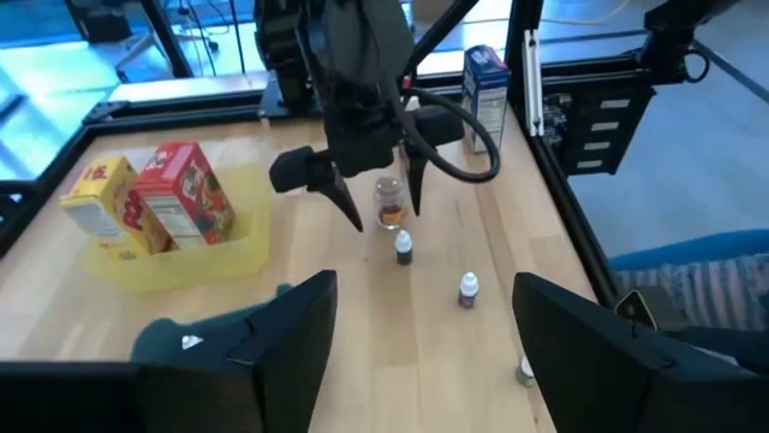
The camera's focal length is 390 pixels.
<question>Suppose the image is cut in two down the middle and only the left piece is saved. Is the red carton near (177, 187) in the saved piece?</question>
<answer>Yes.</answer>
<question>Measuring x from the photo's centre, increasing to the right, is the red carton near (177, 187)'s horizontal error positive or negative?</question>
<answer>Negative.</answer>
